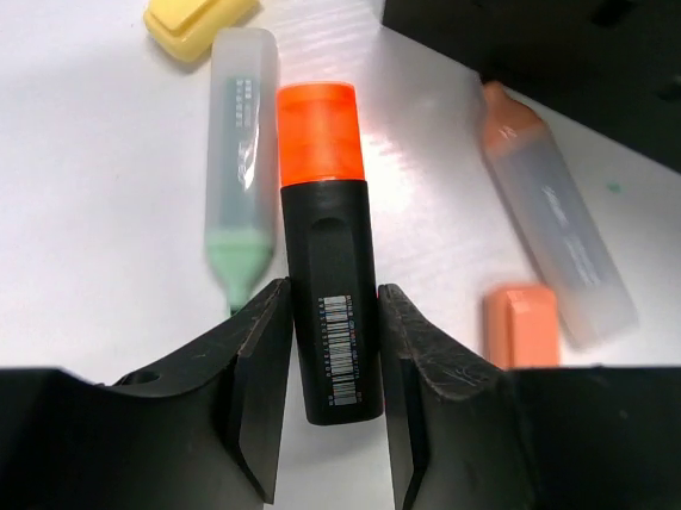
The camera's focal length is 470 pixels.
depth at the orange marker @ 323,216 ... 137 mm
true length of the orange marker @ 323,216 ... 101 mm
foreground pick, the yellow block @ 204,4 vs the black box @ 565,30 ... the black box
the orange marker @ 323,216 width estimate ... 25 mm
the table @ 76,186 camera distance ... 170 mm
